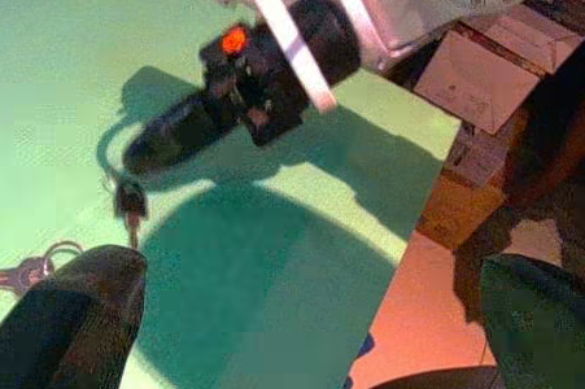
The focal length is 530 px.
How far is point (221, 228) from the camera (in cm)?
30.7
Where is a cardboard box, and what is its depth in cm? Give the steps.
Location: (468, 79)
Endpoints: (433, 56), (520, 104)
Size in the image = sqrt((520 - 433)^2 + (104 - 56)^2) = 99 px
Physical size ≈ 16.6 cm
Distance = focal length * physical size / size in the image = 530 * 16.6 / 99 = 88.9 cm
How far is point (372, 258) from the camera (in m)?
0.328
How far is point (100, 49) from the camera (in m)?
0.368
